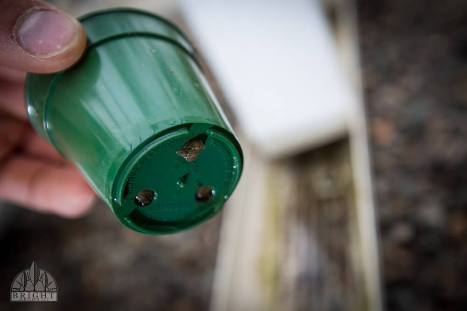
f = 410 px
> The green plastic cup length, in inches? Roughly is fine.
3 in
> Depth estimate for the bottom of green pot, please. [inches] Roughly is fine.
5 in
